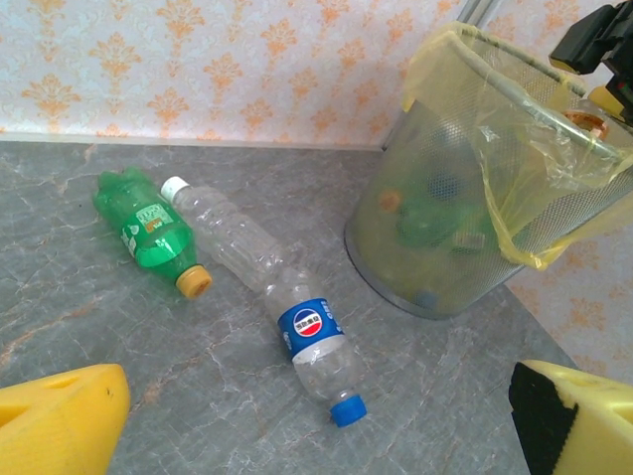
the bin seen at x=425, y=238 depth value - 439 millimetres
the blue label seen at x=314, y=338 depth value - 360 millimetres
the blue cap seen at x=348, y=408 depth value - 342 millimetres
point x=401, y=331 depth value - 482 millimetres
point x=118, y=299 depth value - 366 millimetres
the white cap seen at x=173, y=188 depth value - 439 millimetres
